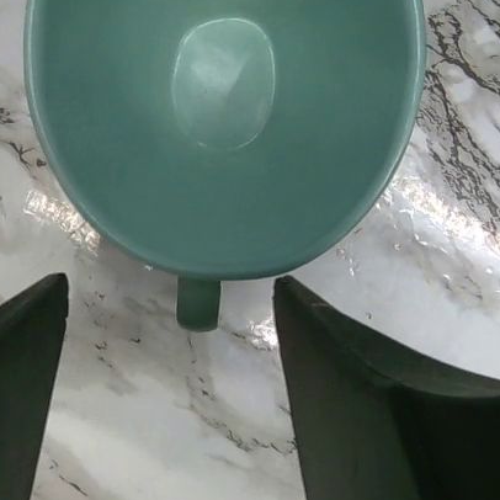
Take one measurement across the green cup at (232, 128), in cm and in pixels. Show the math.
True size ≈ 8.2 cm
Endpoints: (36, 128), (411, 128)
Size in pixels = 411 - 36 = 375 px
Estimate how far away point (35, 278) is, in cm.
18.1
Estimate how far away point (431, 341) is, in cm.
17.6
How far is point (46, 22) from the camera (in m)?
0.10
